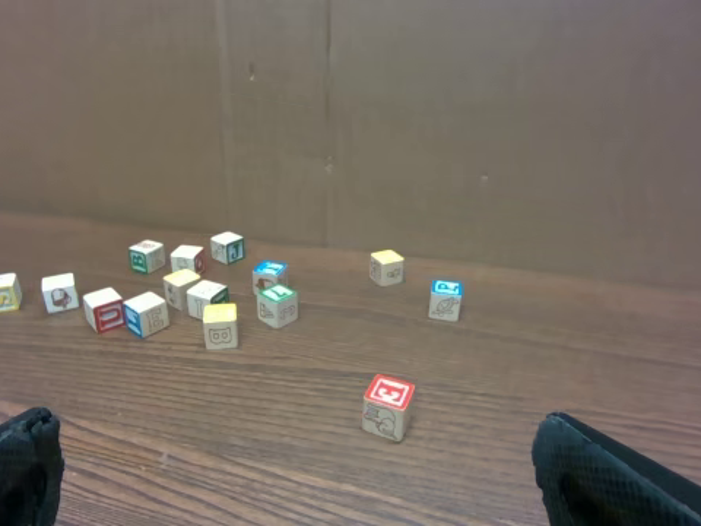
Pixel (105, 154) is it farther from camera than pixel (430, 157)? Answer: yes
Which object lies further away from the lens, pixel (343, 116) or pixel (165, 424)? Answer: pixel (343, 116)
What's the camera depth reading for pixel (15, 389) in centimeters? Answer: 36.3 cm
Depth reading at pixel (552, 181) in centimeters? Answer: 56.7 cm
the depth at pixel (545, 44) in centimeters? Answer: 51.0 cm
